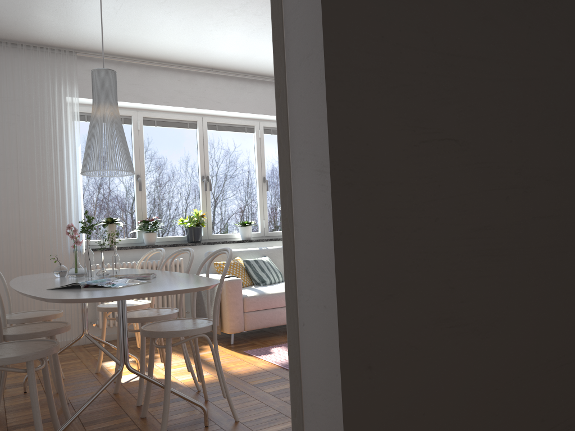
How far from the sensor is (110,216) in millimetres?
5328

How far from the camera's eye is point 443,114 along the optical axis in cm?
81

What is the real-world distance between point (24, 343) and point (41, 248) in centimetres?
248

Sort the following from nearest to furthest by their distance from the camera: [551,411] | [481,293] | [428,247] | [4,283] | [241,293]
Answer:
[428,247], [481,293], [551,411], [4,283], [241,293]

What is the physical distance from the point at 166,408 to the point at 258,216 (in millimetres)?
3893

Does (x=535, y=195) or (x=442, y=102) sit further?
(x=535, y=195)

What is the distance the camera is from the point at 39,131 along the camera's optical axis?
4716mm

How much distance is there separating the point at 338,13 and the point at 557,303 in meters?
0.68

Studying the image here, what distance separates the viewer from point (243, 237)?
19.4 ft

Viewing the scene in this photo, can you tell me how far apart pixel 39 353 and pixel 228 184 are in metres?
4.02

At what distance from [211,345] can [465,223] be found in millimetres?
2033

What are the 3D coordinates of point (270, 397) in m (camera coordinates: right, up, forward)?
(-0.10, -1.05, 3.01)

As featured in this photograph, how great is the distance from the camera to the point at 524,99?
93cm

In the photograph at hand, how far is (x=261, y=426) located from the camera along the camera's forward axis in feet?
8.40

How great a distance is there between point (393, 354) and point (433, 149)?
1.07 feet

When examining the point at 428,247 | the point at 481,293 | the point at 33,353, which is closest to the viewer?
the point at 428,247

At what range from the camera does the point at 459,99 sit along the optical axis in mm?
833

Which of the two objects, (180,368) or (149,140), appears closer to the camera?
(180,368)

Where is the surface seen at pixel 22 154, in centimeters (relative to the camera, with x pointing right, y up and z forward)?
(-246, 65, 462)

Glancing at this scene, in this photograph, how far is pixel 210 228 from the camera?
19.3ft

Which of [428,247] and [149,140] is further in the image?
[149,140]

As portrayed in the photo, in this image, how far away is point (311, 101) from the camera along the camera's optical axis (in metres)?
0.72

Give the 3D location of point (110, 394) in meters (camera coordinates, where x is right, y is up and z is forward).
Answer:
(-1.15, -1.10, 3.23)
